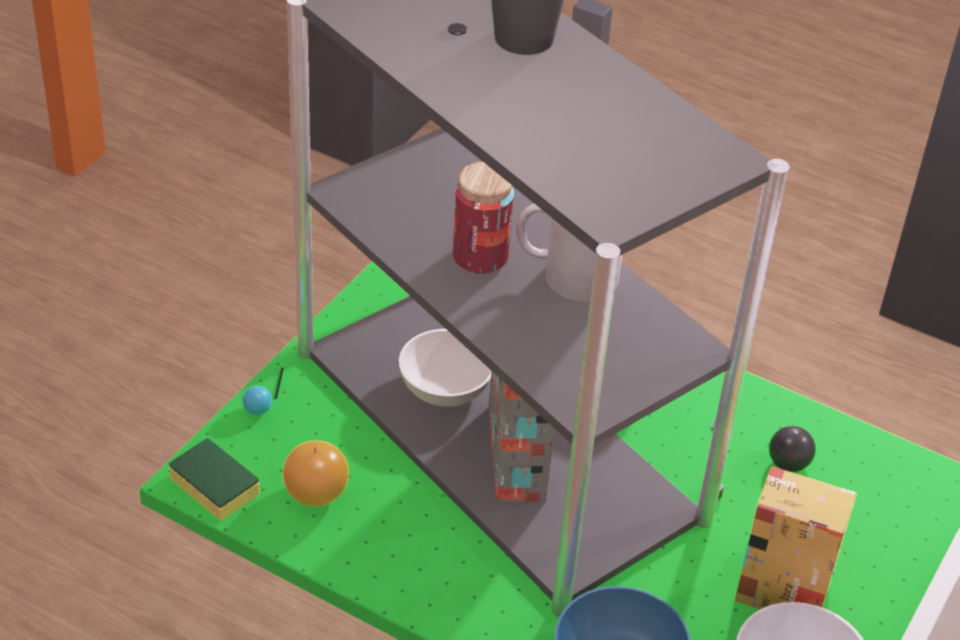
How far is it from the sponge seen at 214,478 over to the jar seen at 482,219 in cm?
45 centimetres
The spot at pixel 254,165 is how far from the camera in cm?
359 centimetres
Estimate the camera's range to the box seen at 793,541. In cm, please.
186 centimetres
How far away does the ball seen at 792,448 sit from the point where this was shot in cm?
207 centimetres
